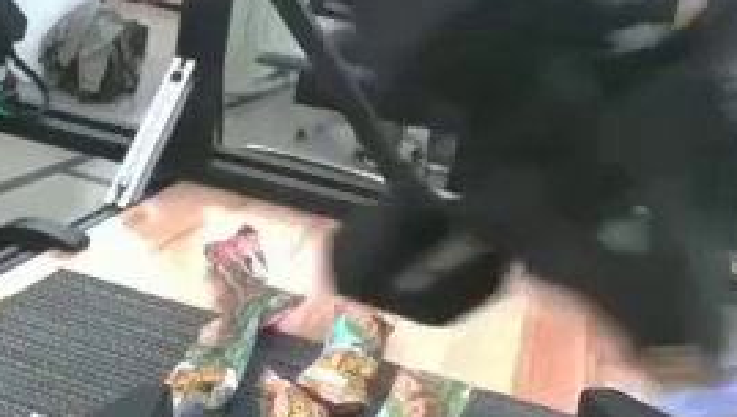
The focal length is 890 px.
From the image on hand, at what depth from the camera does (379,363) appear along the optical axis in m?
0.528

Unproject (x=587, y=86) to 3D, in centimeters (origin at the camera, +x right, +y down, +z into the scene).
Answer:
(5.8, -3.2, 24.9)

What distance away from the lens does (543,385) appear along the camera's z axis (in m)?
0.563

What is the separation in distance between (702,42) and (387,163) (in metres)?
0.561

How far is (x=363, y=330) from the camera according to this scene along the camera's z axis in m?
0.534

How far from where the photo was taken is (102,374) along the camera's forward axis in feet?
1.527

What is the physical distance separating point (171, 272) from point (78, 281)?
0.067 m

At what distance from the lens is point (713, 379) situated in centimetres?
23.8

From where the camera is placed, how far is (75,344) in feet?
1.607

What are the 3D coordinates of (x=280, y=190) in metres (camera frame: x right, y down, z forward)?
(-0.081, -0.016, 0.815)

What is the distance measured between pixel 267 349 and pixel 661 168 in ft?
1.081

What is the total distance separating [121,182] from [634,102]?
0.575 m

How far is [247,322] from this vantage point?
0.524 meters

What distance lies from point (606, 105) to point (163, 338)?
1.129 ft

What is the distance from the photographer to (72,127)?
2.820 ft

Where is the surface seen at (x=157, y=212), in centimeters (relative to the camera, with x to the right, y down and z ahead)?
(-17.5, 0.4, 72.7)

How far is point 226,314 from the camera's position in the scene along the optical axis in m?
0.540
